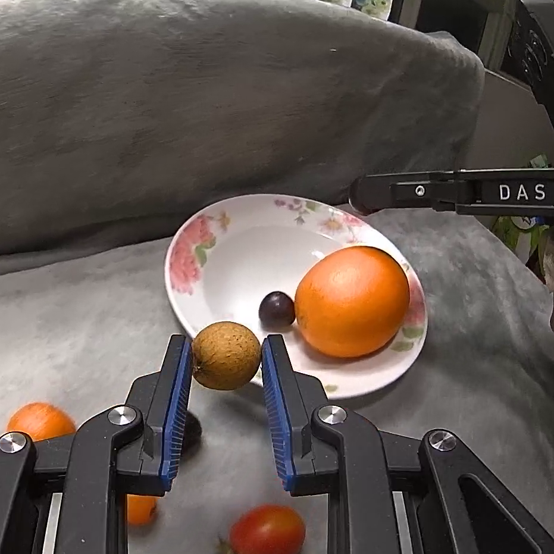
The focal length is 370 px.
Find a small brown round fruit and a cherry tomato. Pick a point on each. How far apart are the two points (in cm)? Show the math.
Small brown round fruit: pixel (225, 349), depth ~ 11.7 cm
Cherry tomato: pixel (268, 534), depth ~ 11.8 cm
Offset in the image plane ~ 8.7 cm
Depth offset = 11.8 - 11.7 = 0.1 cm
Total distance = sqrt(offset in the image plane**2 + depth offset**2) = sqrt(8.7**2 + 0.1**2) = 8.7 cm
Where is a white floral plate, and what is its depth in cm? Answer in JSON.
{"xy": [249, 246], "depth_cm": 27.5}
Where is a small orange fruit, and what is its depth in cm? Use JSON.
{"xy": [351, 300], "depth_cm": 18.5}
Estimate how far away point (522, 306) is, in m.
0.27
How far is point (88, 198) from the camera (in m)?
0.24
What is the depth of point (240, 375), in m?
0.12
